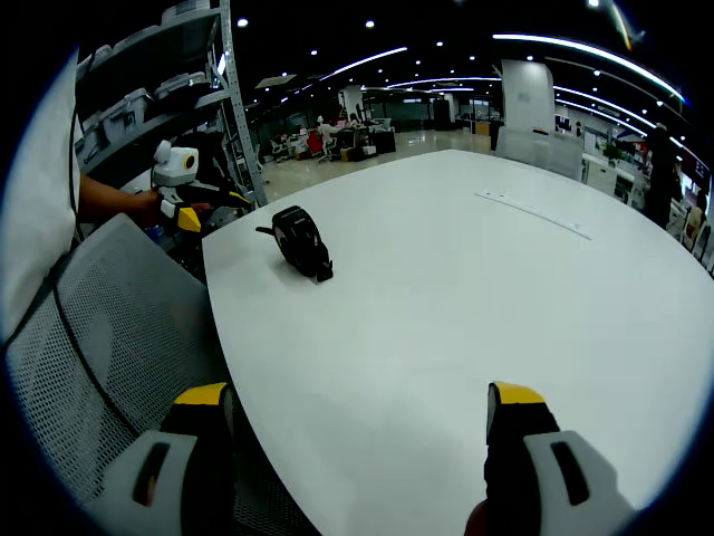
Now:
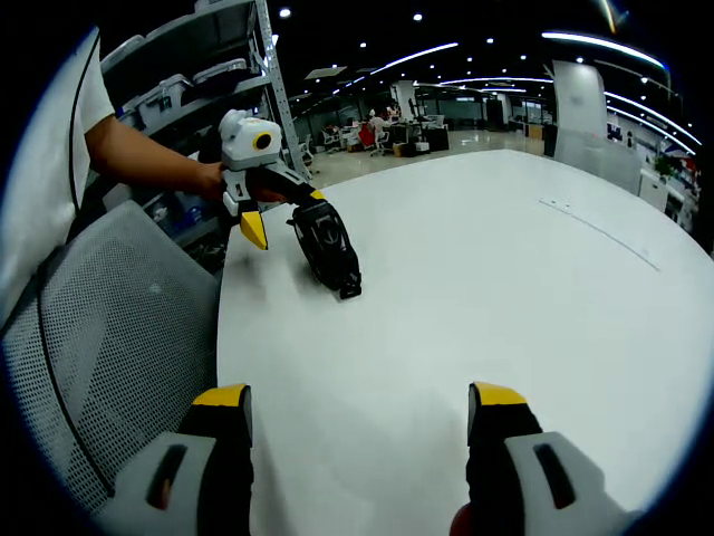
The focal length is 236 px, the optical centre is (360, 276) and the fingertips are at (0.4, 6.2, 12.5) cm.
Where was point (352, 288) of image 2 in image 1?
[326, 272]
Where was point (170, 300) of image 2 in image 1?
[171, 303]
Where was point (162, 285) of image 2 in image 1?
[160, 290]
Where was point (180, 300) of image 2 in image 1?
[178, 303]
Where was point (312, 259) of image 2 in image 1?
[291, 253]
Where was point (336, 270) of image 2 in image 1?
[312, 260]
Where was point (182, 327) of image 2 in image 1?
[185, 326]
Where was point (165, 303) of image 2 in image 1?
[165, 305]
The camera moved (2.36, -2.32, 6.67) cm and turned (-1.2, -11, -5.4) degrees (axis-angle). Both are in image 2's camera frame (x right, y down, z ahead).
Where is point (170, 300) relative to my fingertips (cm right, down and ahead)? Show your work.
Same point in image 1: (171, 303)
Lens distortion: significant, but it mostly cancels in the depth
Corrected for the turn = (171, 303) rotated by (1.2, 11, 5.4) degrees = (235, 281)
Parallax in x = 235 - 170 = 65 px
Pixels from centre = 235 - 360 = -125 px
Depth = (focal length · move right - pixels from centre · move ahead) / parallax = (236 · 2.36 - (-125) · 6.67) / 65 = (556.96 - (-833.75)) / 65 = 1390.71 / 65 = 21.4 cm
Right of the camera ≈ -22.9 cm
Down from the camera ≈ 3.0 cm
From the fingertips = (right, down, depth) - fingertips = (-22.9, 3.0, 21.4) - (0.4, 6.2, 12.5) = (-23.3, -3.2, 8.9) cm
Between the fingers? no
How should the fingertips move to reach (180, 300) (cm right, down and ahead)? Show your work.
Same point in image 1: (178, 303)
Lens distortion: significant, but it mostly cancels in the depth
Corrected for the turn = (178, 303) rotated by (1.2, 11, 5.4) degrees = (241, 282)
Parallax in x = 241 - 180 = 61 px
Pixels from centre = 241 - 360 = -119 px
Depth = (focal length · move right - pixels from centre · move ahead) / parallax = (236 · 2.36 - (-119) · 6.67) / 61 = (556.96 - (-793.73)) / 61 = 1350.69 / 61 = 22.1 cm
Right of the camera ≈ -21.6 cm
Down from the camera ≈ 3.0 cm
From the fingertips = (right, down, depth) - fingertips = (-21.6, 3.0, 22.1) - (0.4, 6.2, 12.5) = (-22.0, -3.2, 9.6) cm
Between the fingers? no
